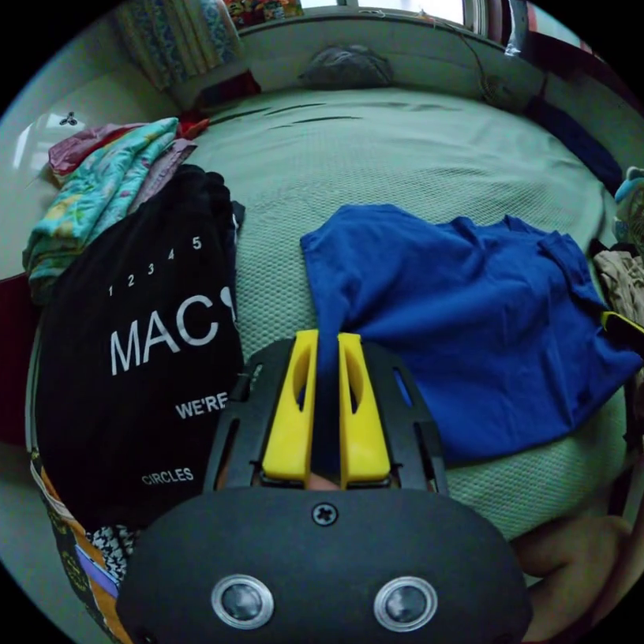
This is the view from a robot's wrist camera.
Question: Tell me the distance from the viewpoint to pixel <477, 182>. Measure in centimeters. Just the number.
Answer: 37.5

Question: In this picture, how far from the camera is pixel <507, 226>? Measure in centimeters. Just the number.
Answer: 32.2

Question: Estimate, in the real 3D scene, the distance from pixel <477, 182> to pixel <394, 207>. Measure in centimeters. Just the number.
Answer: 26.3

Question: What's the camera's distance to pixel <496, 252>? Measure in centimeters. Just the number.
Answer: 28.5

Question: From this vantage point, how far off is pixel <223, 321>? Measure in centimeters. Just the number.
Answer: 21.5

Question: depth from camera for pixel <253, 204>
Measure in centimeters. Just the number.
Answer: 41.0

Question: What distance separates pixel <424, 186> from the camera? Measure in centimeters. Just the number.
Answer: 37.8

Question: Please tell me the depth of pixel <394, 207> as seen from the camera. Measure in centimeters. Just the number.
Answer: 33.9

